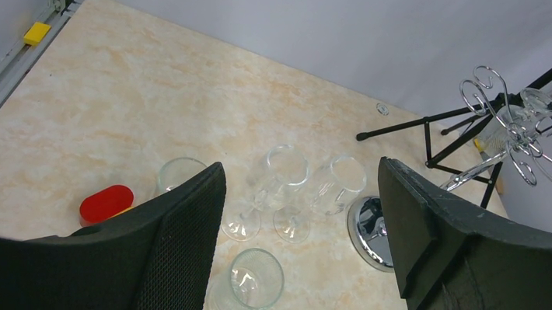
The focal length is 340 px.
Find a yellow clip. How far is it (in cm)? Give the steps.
Location: (36, 33)
Endpoints: (27, 44), (44, 24)
Apparent size = √((44 − 27)² + (44 − 24)²) = 26 px
Real size ≈ 4.9 cm
Depth = focal length × real size / apparent size = 340 × 4.9 / 26 = 64.1 cm
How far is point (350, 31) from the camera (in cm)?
77.8
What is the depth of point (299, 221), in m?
0.587
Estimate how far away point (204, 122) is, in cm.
61.9
